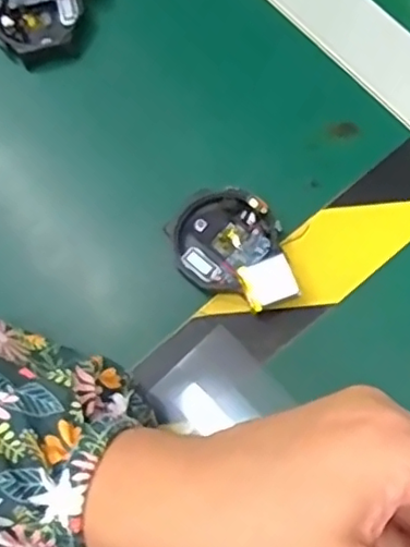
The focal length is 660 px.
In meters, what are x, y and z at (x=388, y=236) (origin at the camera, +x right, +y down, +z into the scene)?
(0.088, -0.017, 0.307)

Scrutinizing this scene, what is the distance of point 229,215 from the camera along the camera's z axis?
1.038 ft

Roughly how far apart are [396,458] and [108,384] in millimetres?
116

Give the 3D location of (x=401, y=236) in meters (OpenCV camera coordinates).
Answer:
(0.094, -0.017, 0.306)

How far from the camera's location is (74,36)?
0.357 meters

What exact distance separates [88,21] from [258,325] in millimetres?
192

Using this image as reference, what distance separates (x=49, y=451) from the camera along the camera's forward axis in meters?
0.207

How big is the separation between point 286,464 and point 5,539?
8.7 cm

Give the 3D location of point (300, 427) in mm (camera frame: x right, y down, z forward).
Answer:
(30, 48, 198)

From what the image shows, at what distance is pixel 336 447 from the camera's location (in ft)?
0.609

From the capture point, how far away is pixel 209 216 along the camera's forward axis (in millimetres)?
316

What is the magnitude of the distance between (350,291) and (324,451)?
4.96 inches

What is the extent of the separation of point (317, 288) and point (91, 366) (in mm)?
115

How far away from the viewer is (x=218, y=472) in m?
0.197

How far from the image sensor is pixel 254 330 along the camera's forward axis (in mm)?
299

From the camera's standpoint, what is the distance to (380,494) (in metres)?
0.178

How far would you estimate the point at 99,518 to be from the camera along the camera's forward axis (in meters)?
0.197

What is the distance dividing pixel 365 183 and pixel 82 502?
0.201 m
